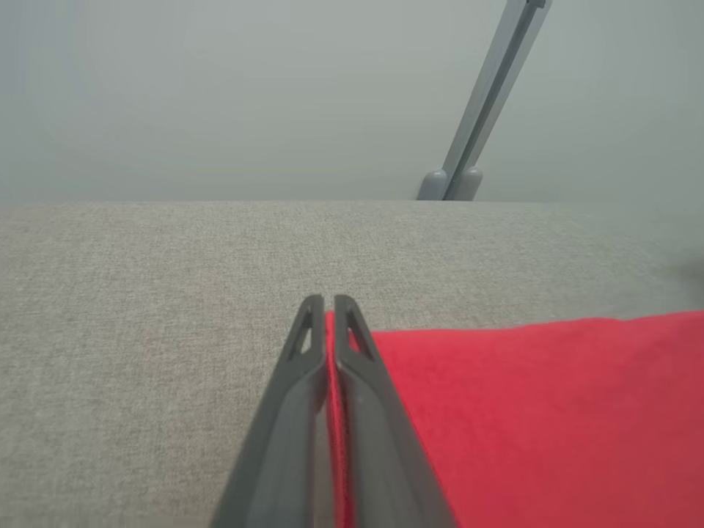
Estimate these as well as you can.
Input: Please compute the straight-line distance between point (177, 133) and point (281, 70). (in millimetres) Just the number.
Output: 155
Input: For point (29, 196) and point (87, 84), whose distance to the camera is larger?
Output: point (29, 196)
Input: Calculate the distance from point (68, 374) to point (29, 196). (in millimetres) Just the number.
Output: 466
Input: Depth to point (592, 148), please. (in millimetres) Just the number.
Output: 645
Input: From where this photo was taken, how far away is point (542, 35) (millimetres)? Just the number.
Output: 492
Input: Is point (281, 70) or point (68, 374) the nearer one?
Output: point (68, 374)
